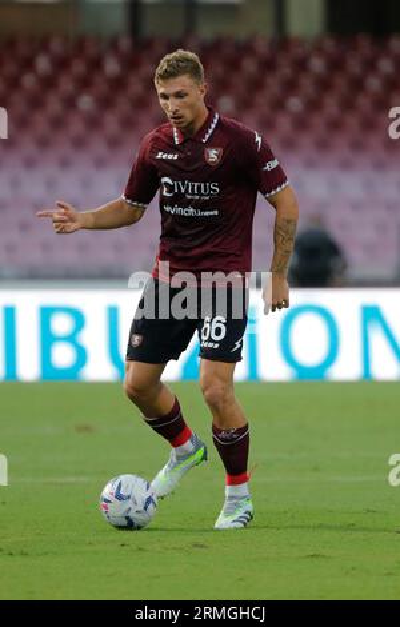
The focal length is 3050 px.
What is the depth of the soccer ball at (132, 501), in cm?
1525.8
